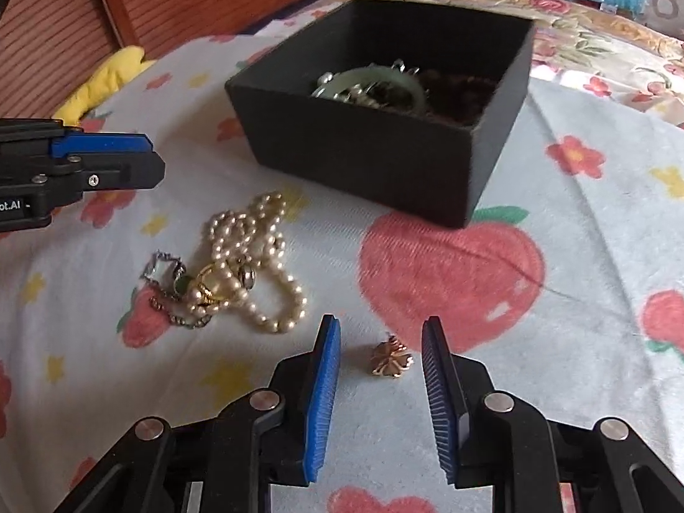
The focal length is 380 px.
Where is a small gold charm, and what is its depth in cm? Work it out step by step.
Position in the image: (391, 357)
Edges: (373, 374), (406, 346)
Size in the image = sqrt((406 - 373)^2 + (374 - 346)^2) = 43 px
Physical size: about 1.6 cm
Distance from the camera = focal length * physical size / size in the image = 380 * 1.6 / 43 = 14.1 cm
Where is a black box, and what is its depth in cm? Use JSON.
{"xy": [429, 170], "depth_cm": 14.8}
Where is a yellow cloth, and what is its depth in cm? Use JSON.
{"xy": [129, 60], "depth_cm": 50.8}
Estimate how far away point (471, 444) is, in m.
0.069
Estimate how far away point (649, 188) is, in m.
0.173
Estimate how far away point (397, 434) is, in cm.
11.9
